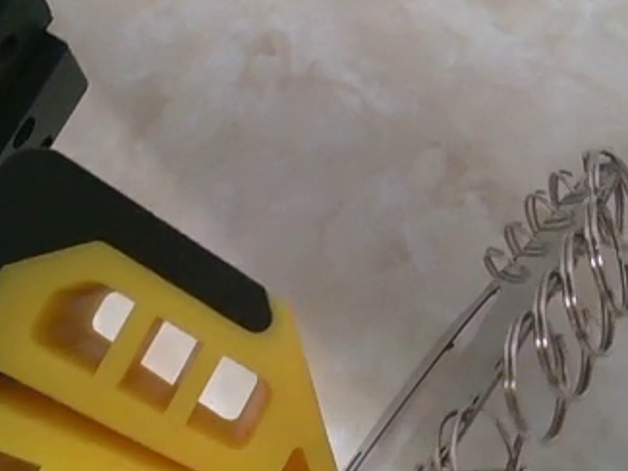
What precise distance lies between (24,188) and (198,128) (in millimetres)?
216

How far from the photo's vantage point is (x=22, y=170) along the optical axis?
8.7 cm

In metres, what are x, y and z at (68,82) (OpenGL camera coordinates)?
(-0.046, 0.029, -0.142)

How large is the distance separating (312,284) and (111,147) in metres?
0.109

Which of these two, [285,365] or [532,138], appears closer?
[285,365]

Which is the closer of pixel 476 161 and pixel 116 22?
pixel 476 161

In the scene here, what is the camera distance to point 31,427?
0.091 metres

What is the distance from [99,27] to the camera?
1.112ft

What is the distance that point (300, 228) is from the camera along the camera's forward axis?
269 mm

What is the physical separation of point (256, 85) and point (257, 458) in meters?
0.218

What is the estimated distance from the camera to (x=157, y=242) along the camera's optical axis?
3.82 inches

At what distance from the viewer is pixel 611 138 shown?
0.836 feet

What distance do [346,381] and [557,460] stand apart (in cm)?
6.6

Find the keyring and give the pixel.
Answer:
(565, 290)

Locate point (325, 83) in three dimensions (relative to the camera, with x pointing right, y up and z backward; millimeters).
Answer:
(4, 58, -294)

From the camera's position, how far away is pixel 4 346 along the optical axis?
3.42 inches

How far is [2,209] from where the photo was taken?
0.283 feet

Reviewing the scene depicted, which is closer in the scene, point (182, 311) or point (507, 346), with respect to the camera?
point (182, 311)
